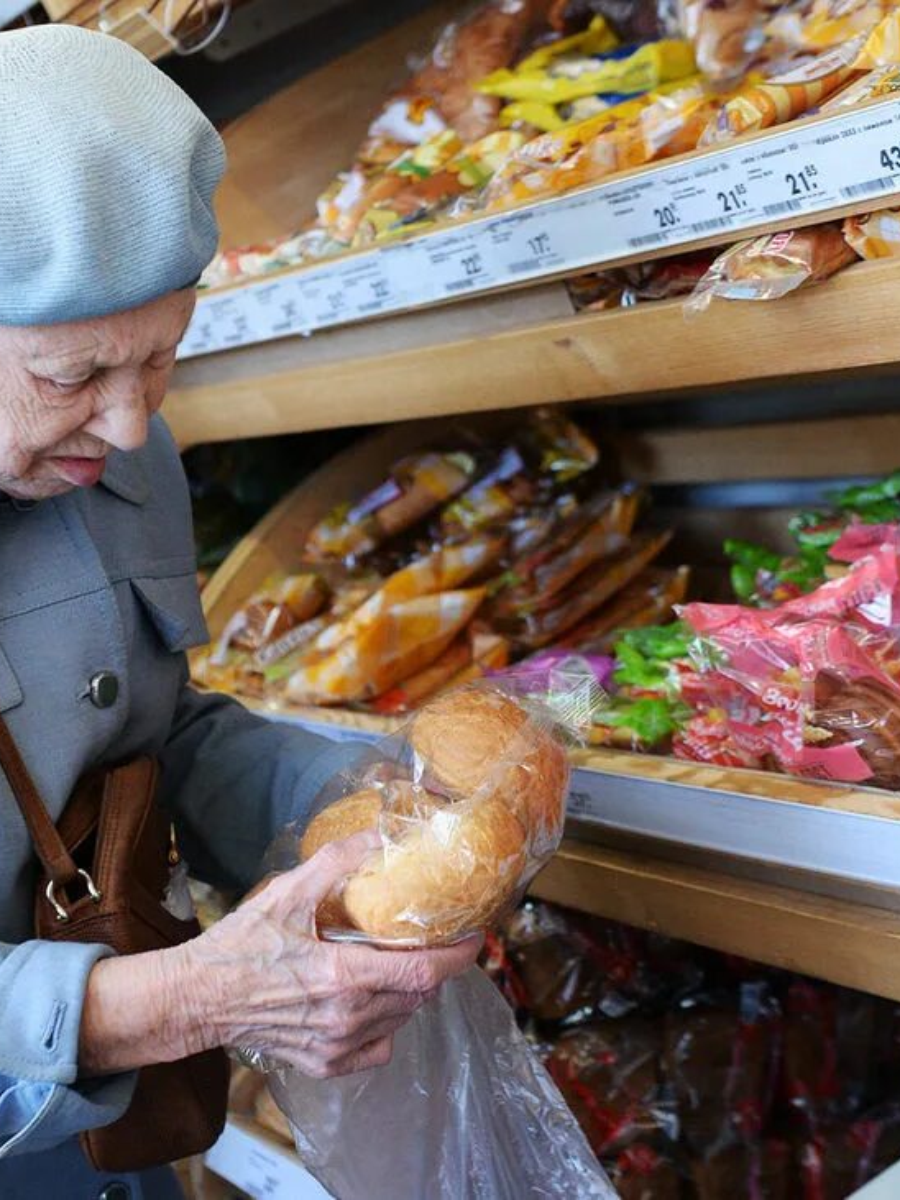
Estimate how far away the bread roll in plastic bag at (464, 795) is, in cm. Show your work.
Endpoints: (589, 677), (334, 941)
Real size ≈ 28.9 cm
Size in the image = √((589 - 334)² + (941 - 677)²) = 367 px
Focal length ≈ 1750 px
Depth = focal length · real size / size in the image = 1750 · 28.9 / 367 = 137.8 cm
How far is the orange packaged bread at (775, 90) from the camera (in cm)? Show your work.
Endpoints: (703, 140), (862, 72)
Real size ≈ 15.2 cm
Size in the image = √((862 - 703)² + (140 - 72)²) = 173 px
Depth = focal length · real size / size in the image = 1750 · 15.2 / 173 = 153.8 cm
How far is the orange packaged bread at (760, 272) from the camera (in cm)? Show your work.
Endpoints: (690, 293), (856, 258)
Real size ≈ 13.8 cm
Size in the image = √((856 - 690)² + (293 - 258)²) = 170 px
Depth = focal length · real size / size in the image = 1750 · 13.8 / 170 = 142.1 cm
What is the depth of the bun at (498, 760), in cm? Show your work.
Endpoints: (409, 721), (566, 794)
Real size ≈ 14.2 cm
Size in the image = √((566 - 409)² + (794 - 721)²) = 173 px
Depth = focal length · real size / size in the image = 1750 · 14.2 / 173 = 143.6 cm
